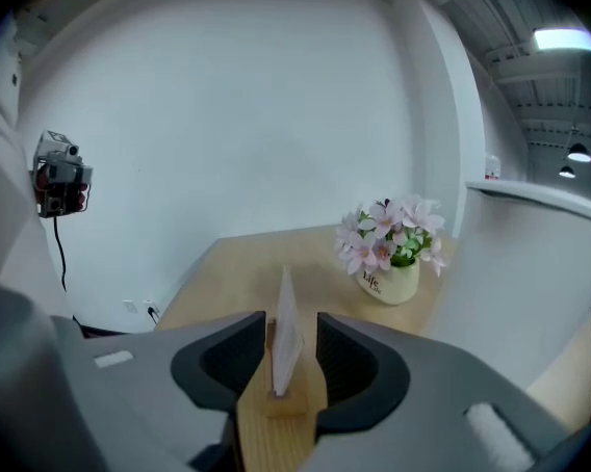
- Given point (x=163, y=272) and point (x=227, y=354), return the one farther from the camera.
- point (x=163, y=272)
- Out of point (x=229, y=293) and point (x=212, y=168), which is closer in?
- point (x=229, y=293)
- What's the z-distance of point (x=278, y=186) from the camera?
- roughly 67.7 centimetres
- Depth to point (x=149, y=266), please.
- roughly 65.0 centimetres
